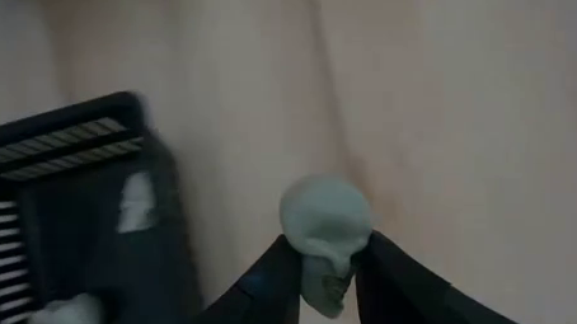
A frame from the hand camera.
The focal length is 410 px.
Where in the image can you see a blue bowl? not found
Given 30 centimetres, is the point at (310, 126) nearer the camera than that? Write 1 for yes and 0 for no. 1
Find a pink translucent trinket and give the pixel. not in frame
